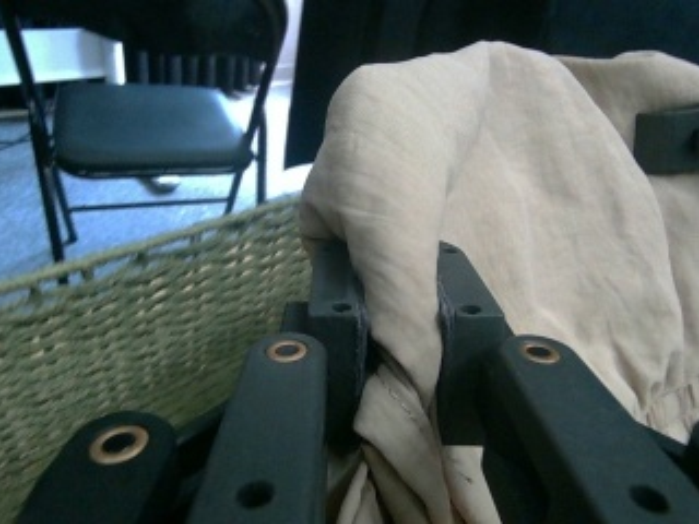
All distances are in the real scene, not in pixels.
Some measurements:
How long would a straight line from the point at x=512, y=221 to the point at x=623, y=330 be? 5.4 cm
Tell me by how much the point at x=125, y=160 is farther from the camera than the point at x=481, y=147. 68.9 cm
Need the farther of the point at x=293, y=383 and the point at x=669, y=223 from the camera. the point at x=669, y=223
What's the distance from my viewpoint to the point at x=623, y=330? 16.9 cm
